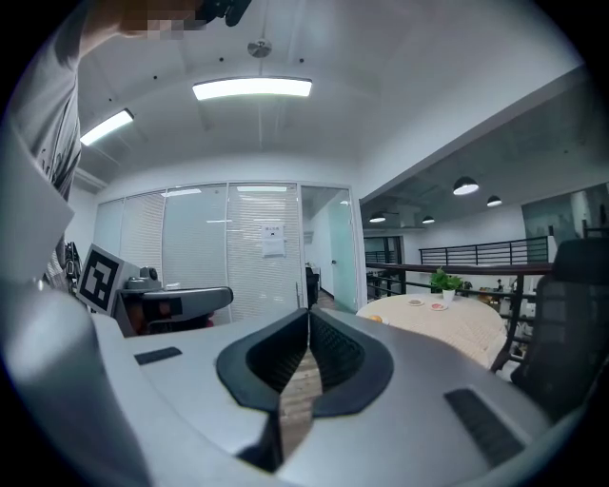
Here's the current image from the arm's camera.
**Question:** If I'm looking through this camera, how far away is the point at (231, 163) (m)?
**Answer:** 2.03 meters

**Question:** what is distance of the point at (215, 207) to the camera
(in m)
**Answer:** 1.91 meters

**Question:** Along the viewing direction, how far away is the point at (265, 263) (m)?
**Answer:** 2.02 meters

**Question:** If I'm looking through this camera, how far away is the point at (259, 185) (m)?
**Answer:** 2.11 meters

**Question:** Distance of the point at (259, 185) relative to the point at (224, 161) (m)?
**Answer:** 0.79 meters

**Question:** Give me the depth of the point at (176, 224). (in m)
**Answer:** 1.74 meters

